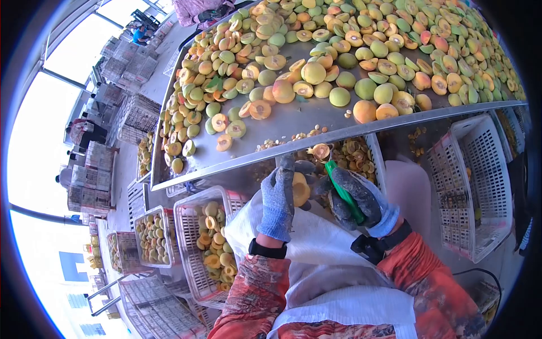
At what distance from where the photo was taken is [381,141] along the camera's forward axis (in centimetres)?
67.5

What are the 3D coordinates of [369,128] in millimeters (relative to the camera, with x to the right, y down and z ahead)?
(217, -102, 339)

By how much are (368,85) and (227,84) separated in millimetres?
492

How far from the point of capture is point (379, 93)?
338mm

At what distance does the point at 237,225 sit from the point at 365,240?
1.049 feet

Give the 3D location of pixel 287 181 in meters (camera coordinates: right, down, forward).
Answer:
(0.022, 0.012, 0.260)

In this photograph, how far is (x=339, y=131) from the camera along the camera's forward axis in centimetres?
36.3

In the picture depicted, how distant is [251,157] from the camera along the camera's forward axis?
45.4 cm

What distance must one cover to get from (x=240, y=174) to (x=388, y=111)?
30.68 inches

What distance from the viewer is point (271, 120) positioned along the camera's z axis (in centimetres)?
51.3

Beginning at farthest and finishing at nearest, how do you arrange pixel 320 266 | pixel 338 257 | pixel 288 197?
pixel 320 266 → pixel 338 257 → pixel 288 197

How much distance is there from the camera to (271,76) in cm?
52.4

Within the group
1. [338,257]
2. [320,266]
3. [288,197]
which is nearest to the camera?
[288,197]

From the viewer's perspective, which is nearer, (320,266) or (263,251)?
(263,251)

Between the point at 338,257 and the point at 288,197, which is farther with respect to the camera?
the point at 338,257

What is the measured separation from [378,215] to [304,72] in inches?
15.06

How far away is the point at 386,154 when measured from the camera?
661 mm

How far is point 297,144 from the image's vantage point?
0.395 metres

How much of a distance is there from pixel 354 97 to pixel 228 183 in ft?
2.485

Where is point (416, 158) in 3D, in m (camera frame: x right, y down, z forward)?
(0.692, -0.074, 0.624)

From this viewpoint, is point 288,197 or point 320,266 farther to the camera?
point 320,266

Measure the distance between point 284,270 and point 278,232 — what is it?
0.322 feet

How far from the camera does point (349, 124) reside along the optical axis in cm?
40.8
